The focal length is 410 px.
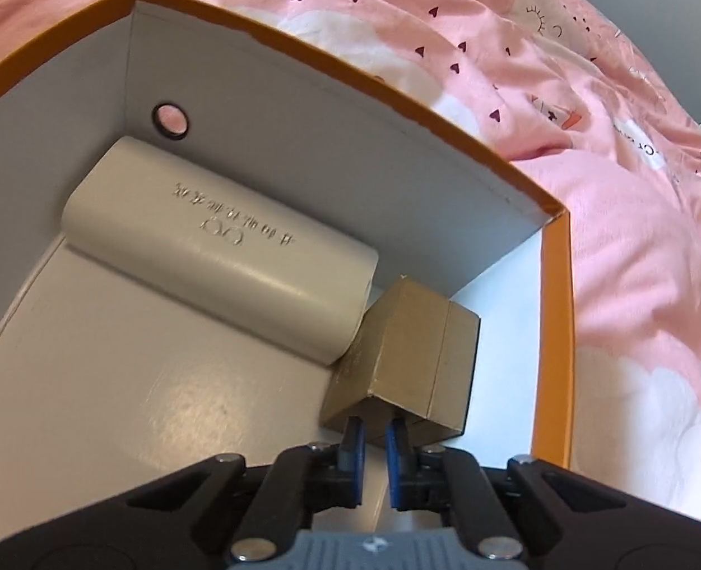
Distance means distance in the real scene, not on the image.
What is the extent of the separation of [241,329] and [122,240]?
0.071 m

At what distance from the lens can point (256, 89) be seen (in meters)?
0.161

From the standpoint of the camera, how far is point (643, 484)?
0.505 ft

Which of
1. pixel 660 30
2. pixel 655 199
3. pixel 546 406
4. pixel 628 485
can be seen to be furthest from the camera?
pixel 660 30

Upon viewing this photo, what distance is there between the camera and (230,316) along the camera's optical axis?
18.7 centimetres

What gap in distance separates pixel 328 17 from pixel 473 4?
233 millimetres

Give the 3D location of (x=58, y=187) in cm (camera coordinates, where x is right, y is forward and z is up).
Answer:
(-14.0, 16.0, 5.0)

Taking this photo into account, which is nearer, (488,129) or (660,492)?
(660,492)

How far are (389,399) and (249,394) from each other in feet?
0.264

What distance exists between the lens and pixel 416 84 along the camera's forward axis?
0.291 meters

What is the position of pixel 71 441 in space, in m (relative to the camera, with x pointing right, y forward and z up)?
(-0.123, 0.141, -0.064)

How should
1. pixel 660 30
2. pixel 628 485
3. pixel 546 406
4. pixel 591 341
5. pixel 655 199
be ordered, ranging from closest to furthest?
pixel 546 406 < pixel 628 485 < pixel 591 341 < pixel 655 199 < pixel 660 30

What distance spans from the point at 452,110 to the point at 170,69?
209 millimetres

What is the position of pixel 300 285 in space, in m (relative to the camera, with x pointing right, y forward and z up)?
(-0.023, 0.188, 0.000)

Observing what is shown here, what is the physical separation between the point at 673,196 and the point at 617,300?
1.436 feet

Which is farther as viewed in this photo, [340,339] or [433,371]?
[340,339]

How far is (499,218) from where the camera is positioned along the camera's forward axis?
181 millimetres

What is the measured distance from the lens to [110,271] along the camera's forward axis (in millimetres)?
181

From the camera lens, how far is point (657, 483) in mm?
152

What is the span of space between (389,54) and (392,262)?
0.182 meters

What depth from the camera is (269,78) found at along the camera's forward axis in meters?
0.156

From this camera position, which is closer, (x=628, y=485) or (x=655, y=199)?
(x=628, y=485)

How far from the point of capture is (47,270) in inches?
6.67
